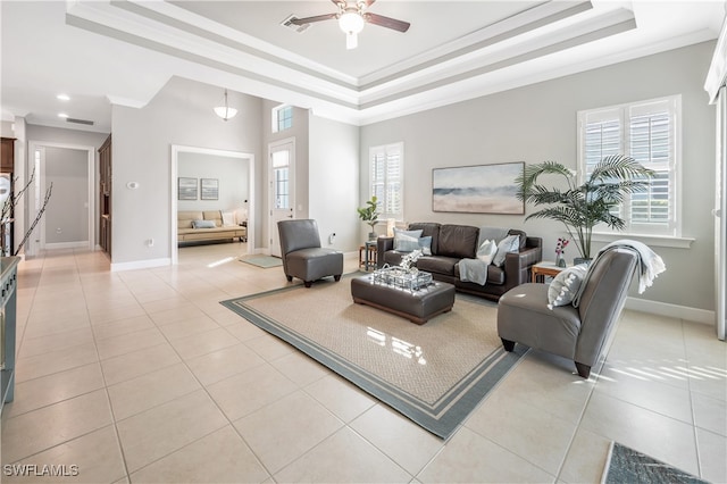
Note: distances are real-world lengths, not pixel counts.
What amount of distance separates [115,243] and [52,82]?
8.47 feet

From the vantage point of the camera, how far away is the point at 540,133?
462 cm

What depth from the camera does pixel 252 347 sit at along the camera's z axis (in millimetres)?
2844

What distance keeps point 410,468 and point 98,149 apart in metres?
9.85

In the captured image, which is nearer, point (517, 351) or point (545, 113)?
point (517, 351)

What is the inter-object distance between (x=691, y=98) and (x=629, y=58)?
800 mm

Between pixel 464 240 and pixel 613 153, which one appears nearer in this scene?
pixel 613 153

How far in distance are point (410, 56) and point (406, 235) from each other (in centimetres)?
273

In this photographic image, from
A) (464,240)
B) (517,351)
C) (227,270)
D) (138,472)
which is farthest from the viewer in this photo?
(227,270)

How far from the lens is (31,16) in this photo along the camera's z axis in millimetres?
3236

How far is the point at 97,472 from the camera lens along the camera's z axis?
1519 millimetres

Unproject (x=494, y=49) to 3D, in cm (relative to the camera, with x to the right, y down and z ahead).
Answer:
(171, -251, 429)

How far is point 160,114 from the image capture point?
6.21 metres

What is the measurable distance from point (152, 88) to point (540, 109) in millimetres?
5777

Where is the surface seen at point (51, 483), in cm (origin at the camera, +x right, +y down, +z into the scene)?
(-138, 107, 146)

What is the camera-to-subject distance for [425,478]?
1.50 m

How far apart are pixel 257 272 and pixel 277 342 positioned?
3.18 meters

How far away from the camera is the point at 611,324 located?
2.31 metres

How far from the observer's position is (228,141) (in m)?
7.34

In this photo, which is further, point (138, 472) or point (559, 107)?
point (559, 107)

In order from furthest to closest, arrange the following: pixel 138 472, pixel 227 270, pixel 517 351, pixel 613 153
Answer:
pixel 227 270
pixel 613 153
pixel 517 351
pixel 138 472

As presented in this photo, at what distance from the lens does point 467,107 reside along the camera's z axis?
542 centimetres

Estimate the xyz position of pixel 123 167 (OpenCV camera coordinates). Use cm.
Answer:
(-422, -131, 579)
